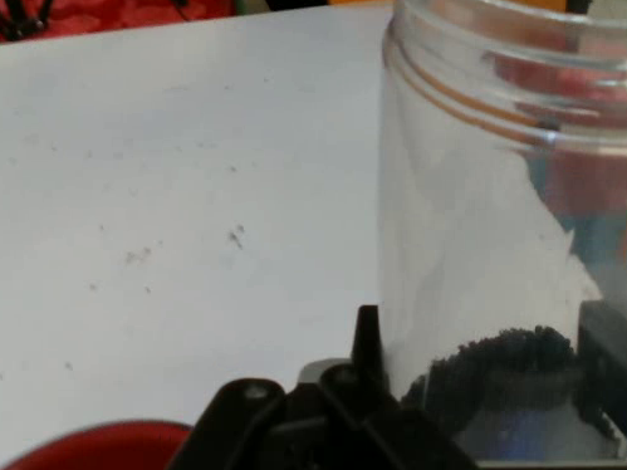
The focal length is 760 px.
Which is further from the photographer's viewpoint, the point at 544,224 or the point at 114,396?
the point at 114,396

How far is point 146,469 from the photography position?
0.365 metres

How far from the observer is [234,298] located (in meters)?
0.503

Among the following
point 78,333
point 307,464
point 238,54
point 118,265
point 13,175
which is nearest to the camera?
point 307,464

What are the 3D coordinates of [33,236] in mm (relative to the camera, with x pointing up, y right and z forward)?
(-1, -210, 584)

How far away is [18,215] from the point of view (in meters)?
0.609

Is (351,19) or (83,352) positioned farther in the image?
(351,19)

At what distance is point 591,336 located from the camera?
12.7 centimetres

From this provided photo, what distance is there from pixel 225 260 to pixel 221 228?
0.038m

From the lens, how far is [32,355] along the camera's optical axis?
48.6 cm

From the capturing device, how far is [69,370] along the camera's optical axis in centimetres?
47.2

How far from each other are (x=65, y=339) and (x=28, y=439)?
0.244ft

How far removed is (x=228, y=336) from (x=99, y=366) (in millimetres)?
78

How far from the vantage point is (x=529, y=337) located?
5.09 inches

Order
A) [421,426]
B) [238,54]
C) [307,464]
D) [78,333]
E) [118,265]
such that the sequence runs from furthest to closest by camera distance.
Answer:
[238,54]
[118,265]
[78,333]
[307,464]
[421,426]

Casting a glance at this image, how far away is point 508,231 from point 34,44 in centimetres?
85.7

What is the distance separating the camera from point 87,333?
19.49 inches

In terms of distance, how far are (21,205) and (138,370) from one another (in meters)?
0.226

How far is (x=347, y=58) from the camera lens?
2.482 ft

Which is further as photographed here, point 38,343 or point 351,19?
point 351,19

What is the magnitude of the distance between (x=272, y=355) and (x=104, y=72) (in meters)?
0.457

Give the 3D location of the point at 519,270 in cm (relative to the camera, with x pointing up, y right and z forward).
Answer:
(-0.6, 3.4, 12.3)

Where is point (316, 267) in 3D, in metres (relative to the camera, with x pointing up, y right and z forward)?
(-0.022, 0.002, 0.517)
